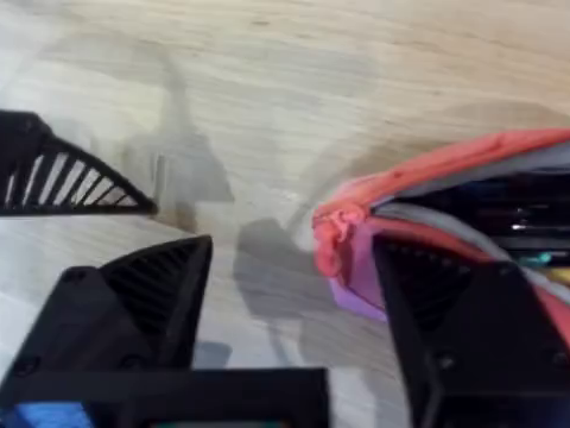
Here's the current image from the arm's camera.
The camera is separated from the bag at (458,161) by 0.194 meters.
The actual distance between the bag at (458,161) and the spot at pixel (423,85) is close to 0.081 meters.
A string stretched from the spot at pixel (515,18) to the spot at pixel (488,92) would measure 0.043 meters.
